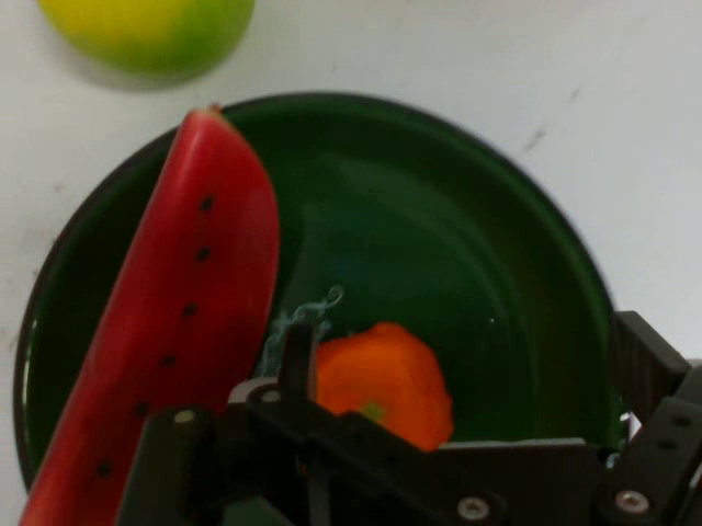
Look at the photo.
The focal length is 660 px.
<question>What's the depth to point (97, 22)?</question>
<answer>22.0 cm</answer>
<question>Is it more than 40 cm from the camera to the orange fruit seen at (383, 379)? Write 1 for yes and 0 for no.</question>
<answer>0</answer>
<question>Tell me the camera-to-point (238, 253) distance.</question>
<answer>22.4 cm</answer>
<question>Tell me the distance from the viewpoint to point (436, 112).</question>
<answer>27.3 cm</answer>
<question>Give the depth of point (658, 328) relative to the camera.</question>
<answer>26.3 cm</answer>
